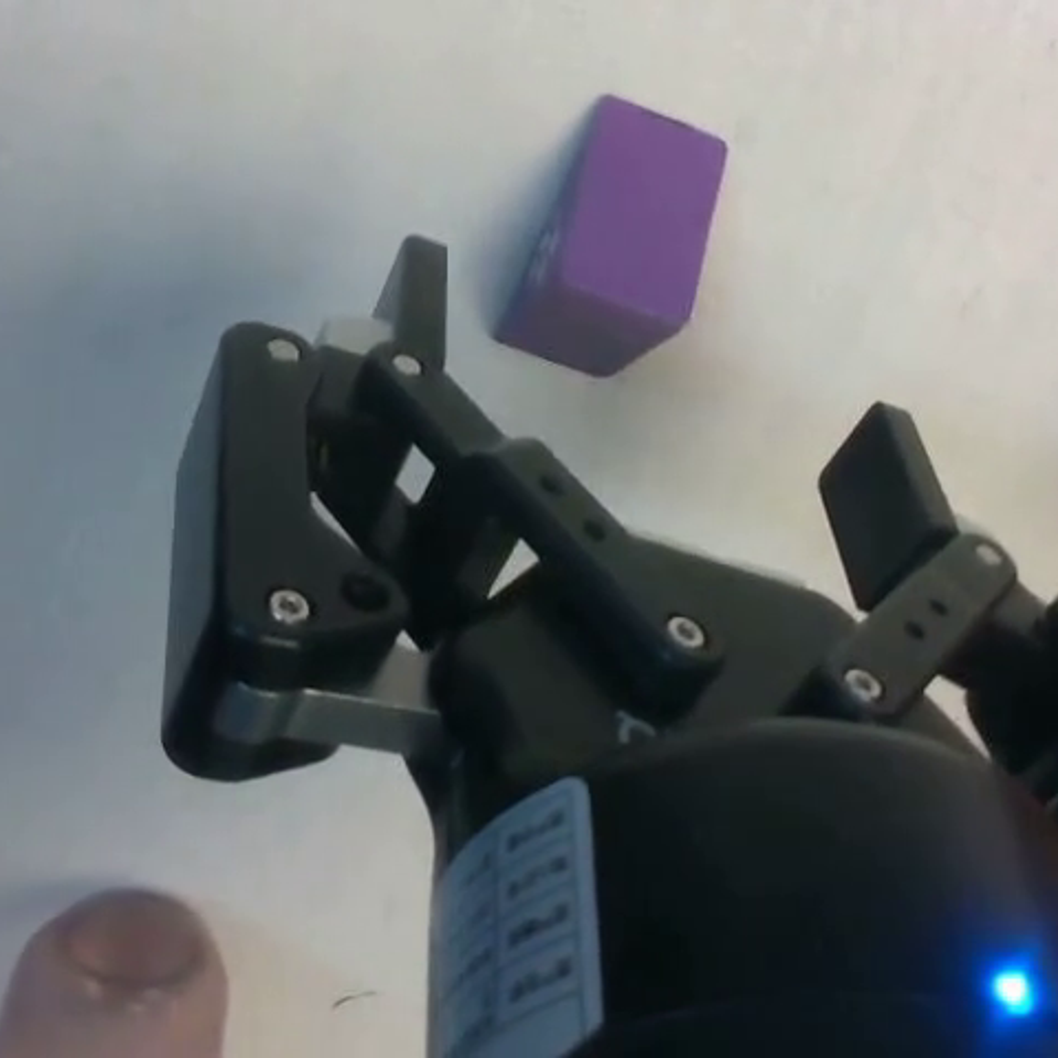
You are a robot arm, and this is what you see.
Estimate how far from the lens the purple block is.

I'd say 10.4 inches.

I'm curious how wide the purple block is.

About 1.3 inches across.

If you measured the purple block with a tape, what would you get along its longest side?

Maybe 2.2 inches.

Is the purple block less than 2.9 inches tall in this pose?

Yes.

